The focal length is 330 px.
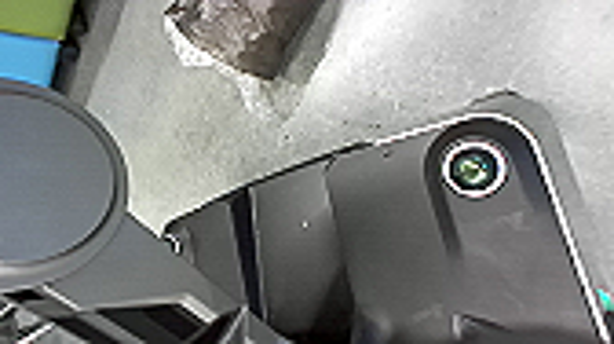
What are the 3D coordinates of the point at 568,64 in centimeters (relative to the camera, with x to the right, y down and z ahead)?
(38.5, -15.9, 48.4)

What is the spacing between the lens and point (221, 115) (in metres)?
0.917

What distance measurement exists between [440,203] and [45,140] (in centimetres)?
34.7

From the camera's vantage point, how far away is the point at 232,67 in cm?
68.0

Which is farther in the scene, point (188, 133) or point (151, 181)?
point (151, 181)

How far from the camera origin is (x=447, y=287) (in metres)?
0.343

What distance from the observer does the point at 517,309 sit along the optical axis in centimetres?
30.8

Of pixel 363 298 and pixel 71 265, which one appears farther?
pixel 363 298

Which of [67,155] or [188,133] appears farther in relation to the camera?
[188,133]

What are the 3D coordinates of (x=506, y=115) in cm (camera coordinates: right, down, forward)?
(18.8, -5.3, 31.0)

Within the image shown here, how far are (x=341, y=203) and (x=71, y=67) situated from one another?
1.556m

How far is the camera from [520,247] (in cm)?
30.3

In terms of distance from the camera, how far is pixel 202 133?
972 mm

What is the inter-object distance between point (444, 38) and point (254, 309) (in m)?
0.558

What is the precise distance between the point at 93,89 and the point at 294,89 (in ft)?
3.368

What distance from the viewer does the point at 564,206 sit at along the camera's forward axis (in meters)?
0.289

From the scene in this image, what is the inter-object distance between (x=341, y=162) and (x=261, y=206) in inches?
7.89

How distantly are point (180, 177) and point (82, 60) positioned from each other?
0.777 m

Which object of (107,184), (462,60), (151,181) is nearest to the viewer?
(107,184)

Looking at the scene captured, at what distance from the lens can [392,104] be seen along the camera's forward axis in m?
0.638

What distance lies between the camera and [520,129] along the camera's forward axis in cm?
30.0

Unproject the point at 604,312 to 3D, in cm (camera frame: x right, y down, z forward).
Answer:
(25.9, 12.2, 28.5)

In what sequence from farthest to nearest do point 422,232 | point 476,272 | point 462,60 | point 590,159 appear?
point 462,60 > point 590,159 > point 422,232 > point 476,272
